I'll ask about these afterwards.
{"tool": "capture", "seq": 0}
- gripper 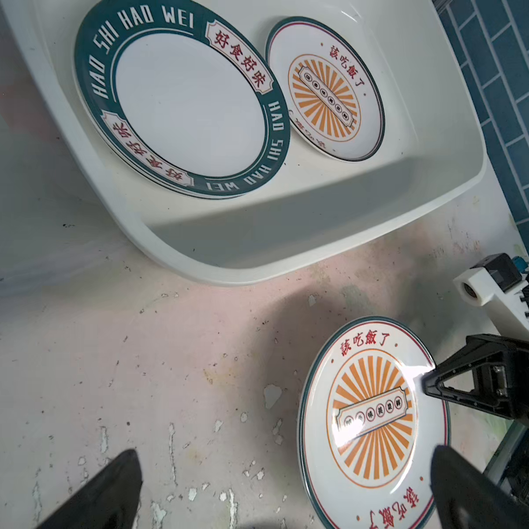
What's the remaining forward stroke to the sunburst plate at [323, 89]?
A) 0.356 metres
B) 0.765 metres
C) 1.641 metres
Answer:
A
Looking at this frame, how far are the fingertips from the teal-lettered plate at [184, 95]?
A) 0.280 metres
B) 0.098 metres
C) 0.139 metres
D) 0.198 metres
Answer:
A
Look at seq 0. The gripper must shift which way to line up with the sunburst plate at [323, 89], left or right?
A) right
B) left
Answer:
A
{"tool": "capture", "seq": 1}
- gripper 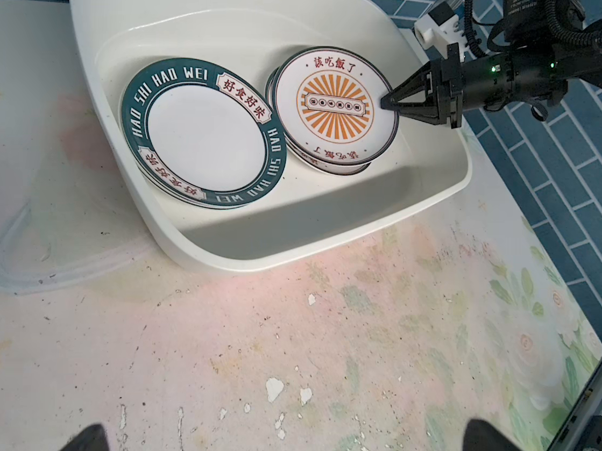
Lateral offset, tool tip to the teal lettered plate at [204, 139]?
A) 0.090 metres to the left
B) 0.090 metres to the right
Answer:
A
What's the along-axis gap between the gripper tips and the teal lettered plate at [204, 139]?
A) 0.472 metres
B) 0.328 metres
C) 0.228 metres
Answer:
B
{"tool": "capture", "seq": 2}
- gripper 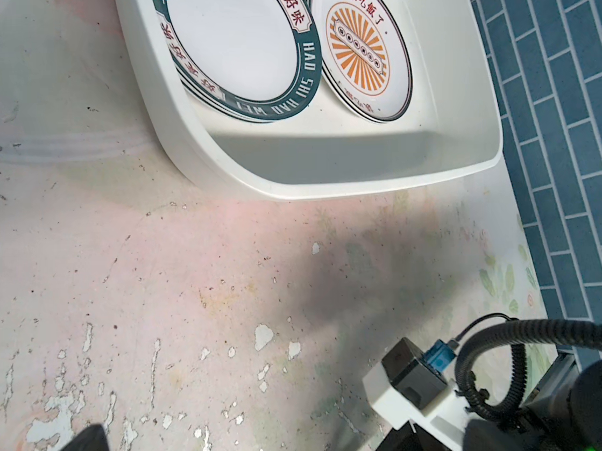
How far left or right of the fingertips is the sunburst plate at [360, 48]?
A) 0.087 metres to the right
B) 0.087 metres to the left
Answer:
A
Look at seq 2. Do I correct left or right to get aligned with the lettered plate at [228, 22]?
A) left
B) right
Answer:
A
